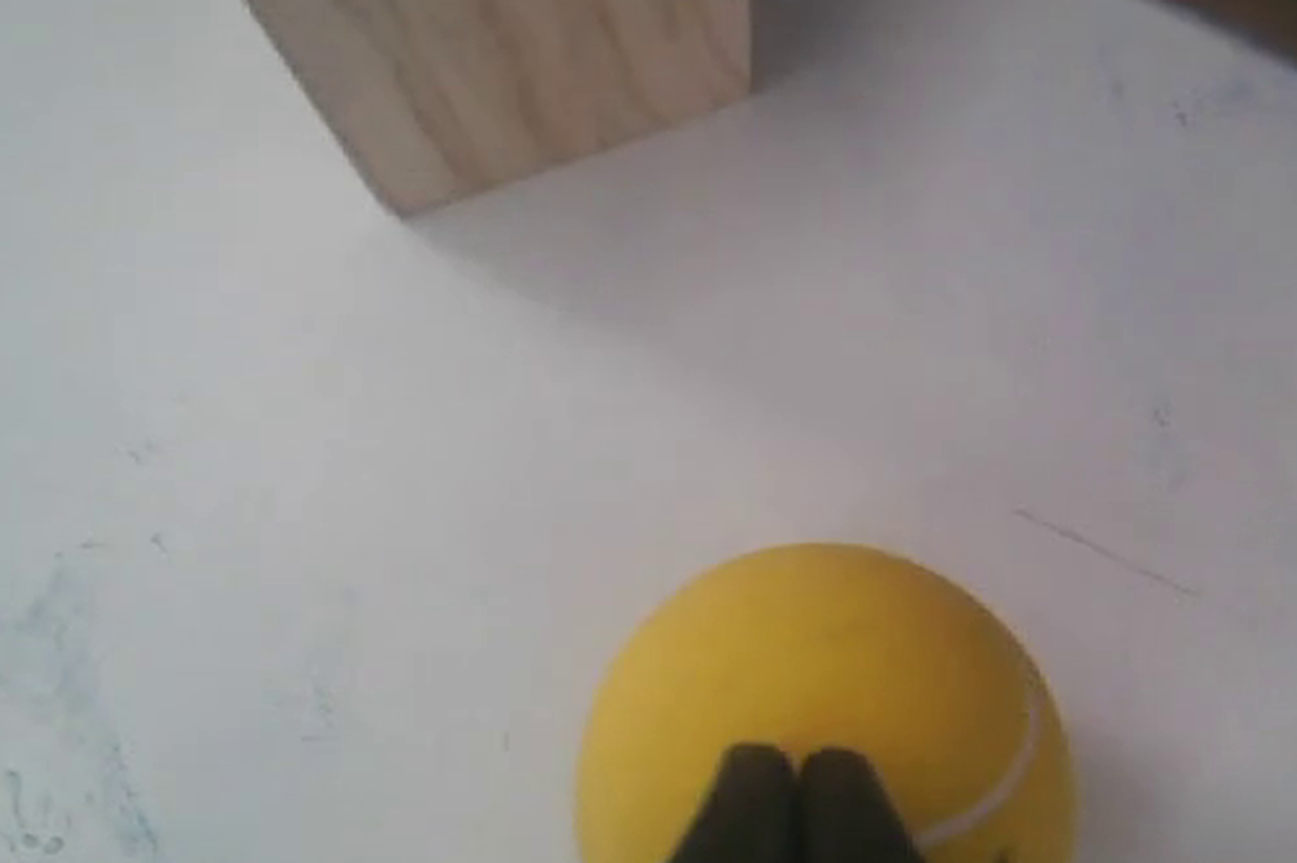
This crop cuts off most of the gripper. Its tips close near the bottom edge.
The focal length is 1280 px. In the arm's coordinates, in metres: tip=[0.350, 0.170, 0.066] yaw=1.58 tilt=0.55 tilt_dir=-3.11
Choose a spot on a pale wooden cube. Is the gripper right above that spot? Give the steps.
Pale wooden cube: at (469, 63)
Where the gripper would land: (789, 820)
Error right in the picture ≈ -0.043 m
Error up in the picture ≈ 0.097 m
Picture right, in the arm's axes = (cos(yaw), sin(yaw)) = (cos(1.58), sin(1.58)) = (-0.009, 1.000)
Picture up, in the arm's axes = (-sin(yaw), cos(yaw)) = (-1.000, -0.009)
Move = error right · picture right + error up · picture up = -0.043 · (-0.009, 1.000) + 0.097 · (-1.000, -0.009) = (-0.097, -0.044) m
Goal = tip + move = (0.350, 0.170) + (-0.097, -0.044) = (0.253, 0.126) m
Length of the move = √((-0.097)² + (-0.044)²) = 0.107 m
Lined up (within 0.02 m)? 0.107 ≥ 0.02, so no
